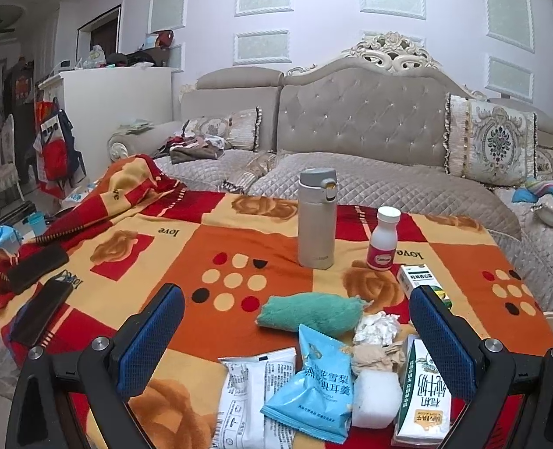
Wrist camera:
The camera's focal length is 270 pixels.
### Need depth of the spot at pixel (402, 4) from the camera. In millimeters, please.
1288

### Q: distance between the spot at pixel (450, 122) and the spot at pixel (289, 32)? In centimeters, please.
131.5

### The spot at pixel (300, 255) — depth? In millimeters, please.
465

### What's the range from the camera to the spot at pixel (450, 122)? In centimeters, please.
127.7

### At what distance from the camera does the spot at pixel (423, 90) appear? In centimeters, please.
136.1

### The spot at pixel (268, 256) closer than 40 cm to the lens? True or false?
false

